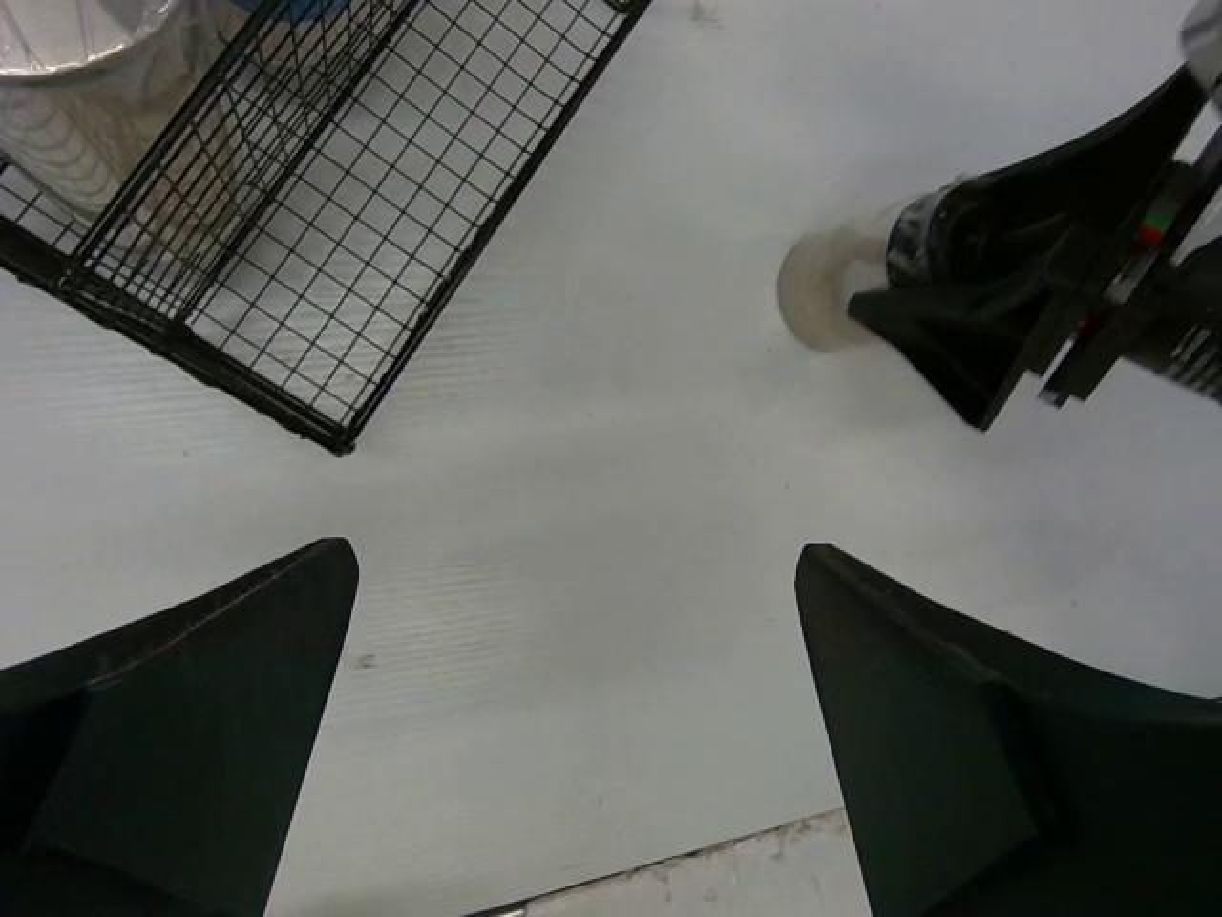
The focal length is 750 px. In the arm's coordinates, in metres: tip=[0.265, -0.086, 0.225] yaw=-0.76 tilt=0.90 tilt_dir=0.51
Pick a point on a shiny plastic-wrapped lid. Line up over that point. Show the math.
Shiny plastic-wrapped lid: pixel (52, 39)
Where the gripper would land: (434, 492)
Offset right in the picture: about -0.092 m
Offset up in the picture: about 0.094 m
Picture right, in the arm's axes = (cos(yaw), sin(yaw)) = (cos(-0.76), sin(-0.76)) = (0.725, -0.689)
Picture up, in the arm's axes = (-sin(yaw), cos(yaw)) = (0.689, 0.725)
Move = offset right * picture right + offset up * picture up = -0.092 * (0.725, -0.689) + 0.094 * (0.689, 0.725) = (-0.002, 0.132) m
Goal = tip + move = (0.265, -0.086) + (-0.002, 0.132) = (0.263, 0.046) m
Distance to move = sqrt((-0.002)^2 + 0.132^2) = 0.132 m
Already lined up (within 0.02 m)? 0.132 >= 0.02, so no
